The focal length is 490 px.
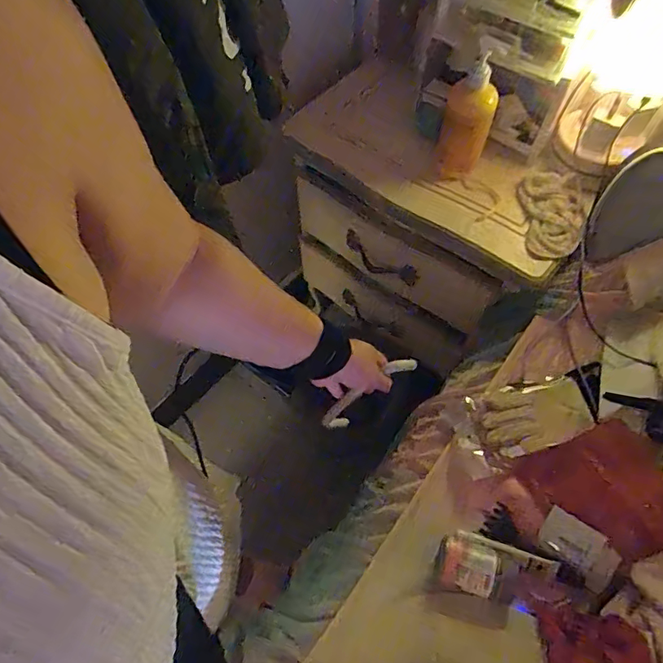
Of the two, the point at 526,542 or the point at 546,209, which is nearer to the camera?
the point at 526,542

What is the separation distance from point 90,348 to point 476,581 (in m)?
0.546

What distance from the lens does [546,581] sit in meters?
0.580

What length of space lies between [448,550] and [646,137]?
2.159 ft

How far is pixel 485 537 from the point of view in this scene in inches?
23.98

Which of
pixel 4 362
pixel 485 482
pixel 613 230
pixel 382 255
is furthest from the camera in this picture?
pixel 382 255

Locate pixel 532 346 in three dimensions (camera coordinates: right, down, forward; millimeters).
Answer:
(299, 22, 726)

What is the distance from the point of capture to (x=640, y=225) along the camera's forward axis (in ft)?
2.255

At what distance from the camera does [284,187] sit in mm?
976

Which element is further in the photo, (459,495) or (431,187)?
(431,187)

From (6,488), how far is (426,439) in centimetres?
60.3

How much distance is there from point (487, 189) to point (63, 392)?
29.40 inches

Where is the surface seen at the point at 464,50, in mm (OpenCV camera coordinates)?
(201, -425, 736)

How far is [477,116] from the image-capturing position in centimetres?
74.5

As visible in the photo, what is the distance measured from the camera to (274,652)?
1.862 feet

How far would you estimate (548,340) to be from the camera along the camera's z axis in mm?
726

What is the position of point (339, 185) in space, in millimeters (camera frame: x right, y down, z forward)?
(14, -263, 877)

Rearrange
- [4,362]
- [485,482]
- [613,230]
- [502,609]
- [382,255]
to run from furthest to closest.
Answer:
[382,255] > [613,230] > [485,482] > [502,609] > [4,362]

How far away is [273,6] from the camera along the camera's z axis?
1.966ft

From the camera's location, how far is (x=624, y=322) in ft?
2.278

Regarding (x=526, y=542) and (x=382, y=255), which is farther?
(x=382, y=255)

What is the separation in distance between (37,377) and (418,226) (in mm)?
713

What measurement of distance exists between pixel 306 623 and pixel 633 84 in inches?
36.50
